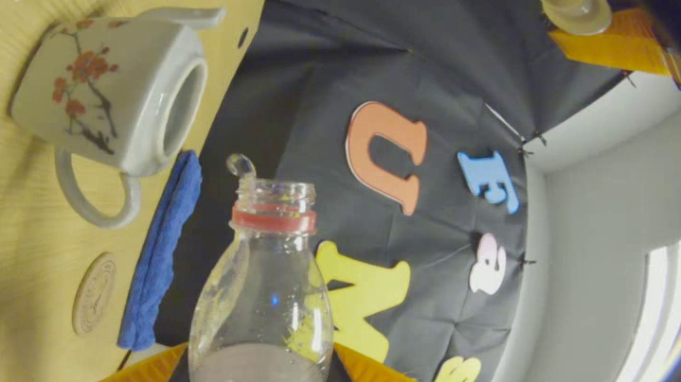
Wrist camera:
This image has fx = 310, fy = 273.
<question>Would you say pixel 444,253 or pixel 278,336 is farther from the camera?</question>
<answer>pixel 444,253</answer>
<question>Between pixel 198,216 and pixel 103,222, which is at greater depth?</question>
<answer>pixel 198,216</answer>
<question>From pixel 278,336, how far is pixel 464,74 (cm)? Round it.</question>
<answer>around 131cm</answer>
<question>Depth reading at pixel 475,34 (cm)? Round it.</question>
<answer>around 84cm</answer>
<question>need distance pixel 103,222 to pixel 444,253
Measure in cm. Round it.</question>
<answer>around 99cm</answer>
